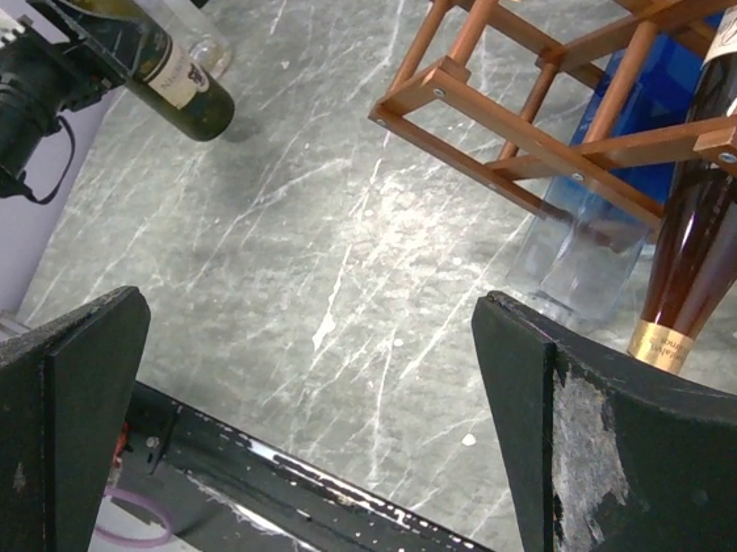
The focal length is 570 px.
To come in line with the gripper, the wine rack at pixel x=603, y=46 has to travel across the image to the left.
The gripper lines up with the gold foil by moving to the right.
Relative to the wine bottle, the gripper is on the left.
